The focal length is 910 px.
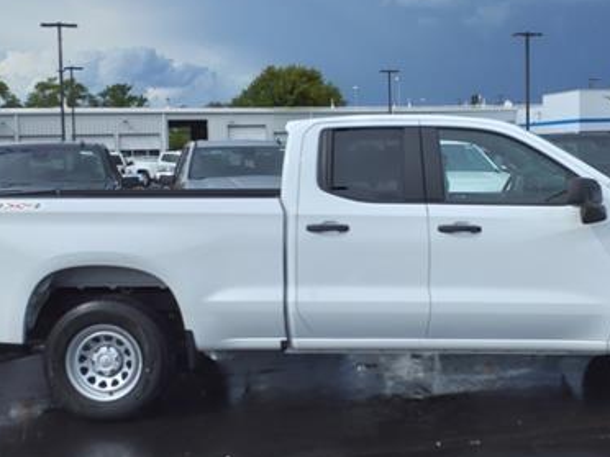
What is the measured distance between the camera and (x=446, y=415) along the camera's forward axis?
604 cm

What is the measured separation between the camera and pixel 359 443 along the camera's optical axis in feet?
18.3

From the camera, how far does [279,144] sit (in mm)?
13104

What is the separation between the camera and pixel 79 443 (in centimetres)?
581

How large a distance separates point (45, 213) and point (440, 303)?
2.58m

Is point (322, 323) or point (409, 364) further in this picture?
point (409, 364)

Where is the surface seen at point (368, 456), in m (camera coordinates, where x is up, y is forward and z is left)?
(-1.33, 5.34, -0.37)

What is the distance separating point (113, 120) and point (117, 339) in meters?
60.7

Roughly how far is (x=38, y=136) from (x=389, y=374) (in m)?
60.4

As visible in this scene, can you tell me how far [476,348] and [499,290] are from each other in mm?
411

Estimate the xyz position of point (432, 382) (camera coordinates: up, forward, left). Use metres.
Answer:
(-1.16, 6.86, -0.96)

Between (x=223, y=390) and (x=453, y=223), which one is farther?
(x=223, y=390)

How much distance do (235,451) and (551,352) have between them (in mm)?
2077

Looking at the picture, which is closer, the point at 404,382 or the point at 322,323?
the point at 322,323

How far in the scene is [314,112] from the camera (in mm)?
56790

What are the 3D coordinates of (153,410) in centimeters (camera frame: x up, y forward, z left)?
(-123, 632, 102)

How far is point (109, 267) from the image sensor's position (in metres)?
6.04

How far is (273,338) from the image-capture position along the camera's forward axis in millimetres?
5867

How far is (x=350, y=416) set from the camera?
6.11m

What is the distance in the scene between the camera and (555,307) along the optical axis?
5.62 meters

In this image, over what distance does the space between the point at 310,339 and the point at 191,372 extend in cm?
180
